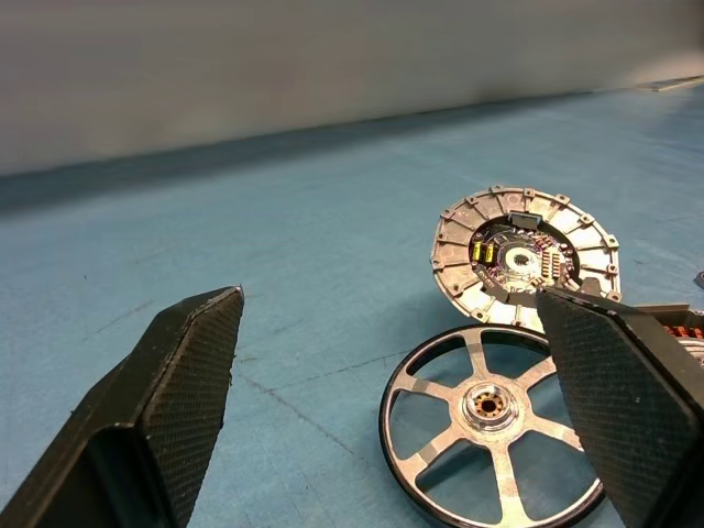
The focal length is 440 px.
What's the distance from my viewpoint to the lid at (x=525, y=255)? The range from the camera to the lid at (x=525, y=255) is 0.220 metres.
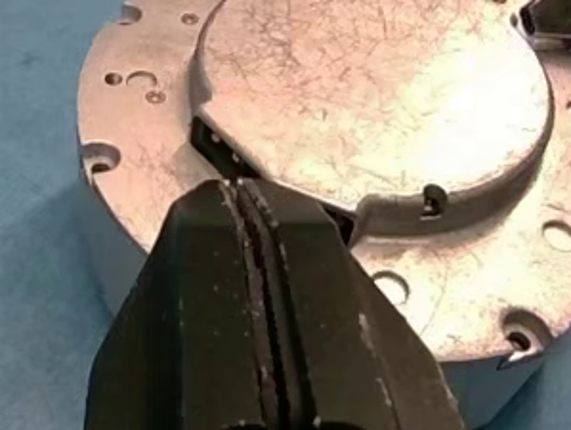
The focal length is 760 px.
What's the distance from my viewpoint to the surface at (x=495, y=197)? The range from the camera to the surface at (x=495, y=197) is 0.115 metres.
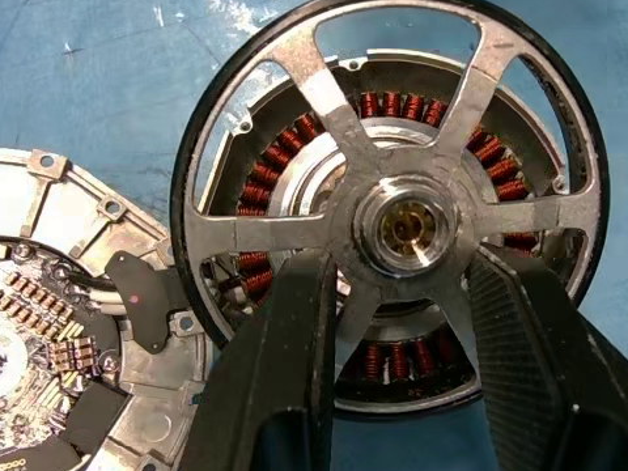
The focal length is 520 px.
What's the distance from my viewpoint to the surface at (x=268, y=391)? The range from the camera to the surface at (x=268, y=391) is 0.064 metres.
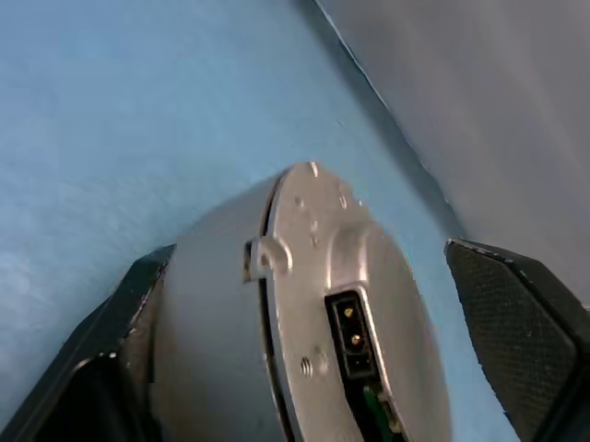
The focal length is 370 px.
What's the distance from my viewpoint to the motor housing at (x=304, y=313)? The range from the camera to the motor housing at (x=304, y=313) is 0.066 metres.
